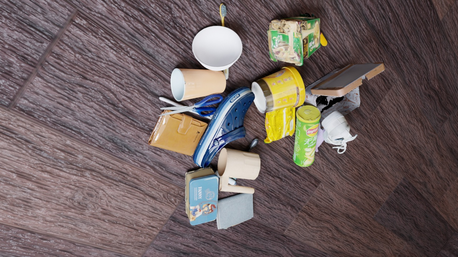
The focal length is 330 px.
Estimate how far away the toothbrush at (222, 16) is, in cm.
83.1
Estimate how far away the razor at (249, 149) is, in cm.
100.7
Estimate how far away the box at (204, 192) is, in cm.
95.1
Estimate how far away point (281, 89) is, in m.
0.857
